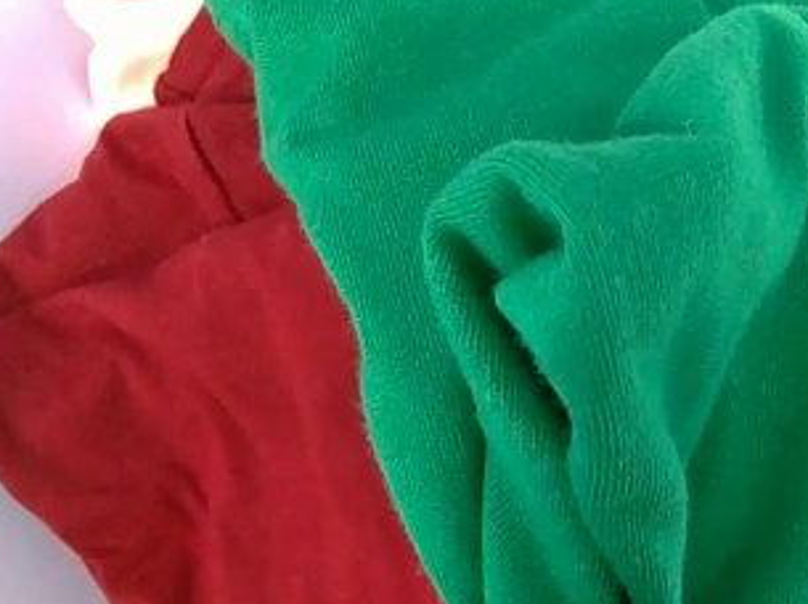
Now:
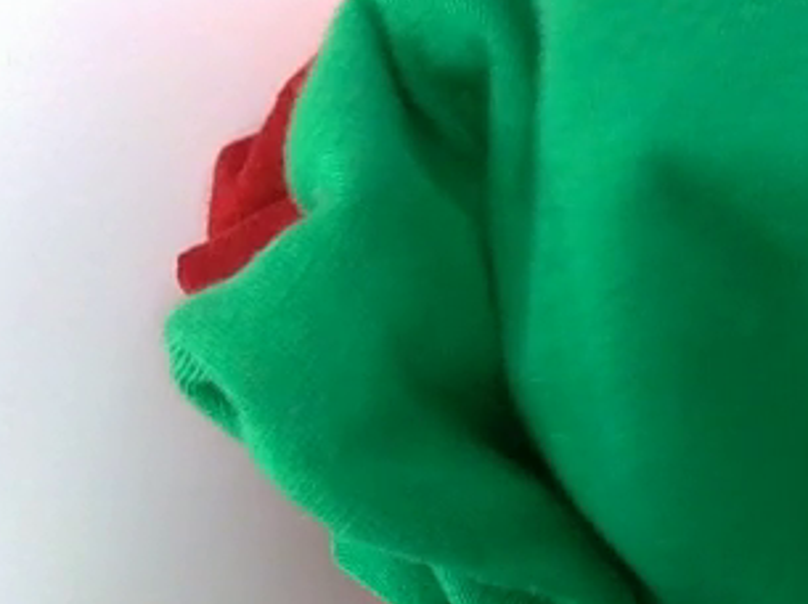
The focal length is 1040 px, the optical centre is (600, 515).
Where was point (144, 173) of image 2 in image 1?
out of view
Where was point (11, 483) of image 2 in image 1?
out of view
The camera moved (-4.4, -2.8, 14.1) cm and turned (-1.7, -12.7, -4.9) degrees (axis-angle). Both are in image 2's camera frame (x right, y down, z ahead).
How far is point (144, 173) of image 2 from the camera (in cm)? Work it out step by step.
In image 1: out of view, so can't triangulate
Depth ≈ 17.4 cm
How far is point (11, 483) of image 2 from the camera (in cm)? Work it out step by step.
In image 1: out of view, so can't triangulate
Depth ≈ 16.4 cm
